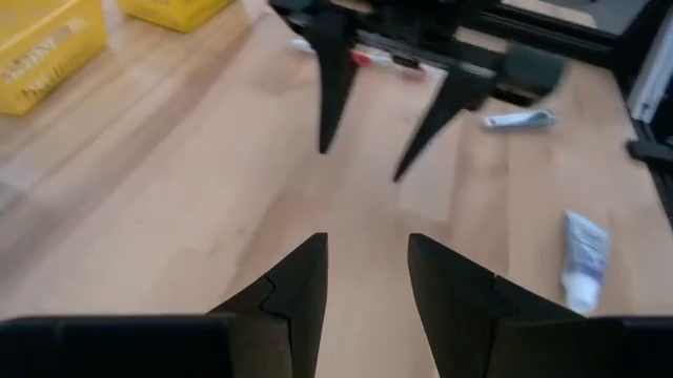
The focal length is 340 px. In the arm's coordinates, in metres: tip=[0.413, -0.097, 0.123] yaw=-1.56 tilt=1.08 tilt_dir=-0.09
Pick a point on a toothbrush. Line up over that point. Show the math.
Toothbrush: pixel (368, 57)
Spot straight below the gripper: (320, 360)
Error right in the picture ≈ 0.039 m
Error up in the picture ≈ 0.320 m
Picture right, in the arm's axes = (cos(yaw), sin(yaw)) = (cos(-1.56), sin(-1.56)) = (0.011, -1.000)
Picture up, in the arm's axes = (-sin(yaw), cos(yaw)) = (1.000, 0.011)
Move = error right * picture right + error up * picture up = 0.039 * (0.011, -1.000) + 0.320 * (1.000, 0.011) = (0.320, -0.035) m
Target = tip + move = (0.413, -0.097) + (0.320, -0.035) = (0.733, -0.132) m
Length of the move = sqrt(0.320^2 + (-0.035)^2) = 0.322 m
Lined up to begin with (within 0.02 m)? 0.322 >= 0.02, so no
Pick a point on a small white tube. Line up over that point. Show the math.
Small white tube: pixel (585, 258)
Spot straight below the gripper: (320, 360)
Error right in the picture ≈ 0.187 m
Error up in the picture ≈ 0.068 m
Picture right, in the arm's axes = (cos(yaw), sin(yaw)) = (cos(-1.56), sin(-1.56)) = (0.011, -1.000)
Picture up, in the arm's axes = (-sin(yaw), cos(yaw)) = (1.000, 0.011)
Move = error right * picture right + error up * picture up = 0.187 * (0.011, -1.000) + 0.068 * (1.000, 0.011) = (0.070, -0.186) m
Target = tip + move = (0.413, -0.097) + (0.070, -0.186) = (0.483, -0.283) m
Length of the move = sqrt(0.070^2 + (-0.186)^2) = 0.199 m
Lined up to begin with (within 0.02 m)? 0.199 >= 0.02, so no
